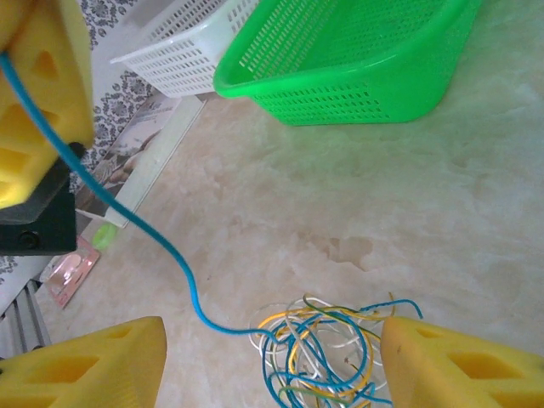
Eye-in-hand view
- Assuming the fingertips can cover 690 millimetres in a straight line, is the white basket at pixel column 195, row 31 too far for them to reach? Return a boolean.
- false
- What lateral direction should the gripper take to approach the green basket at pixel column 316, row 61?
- right
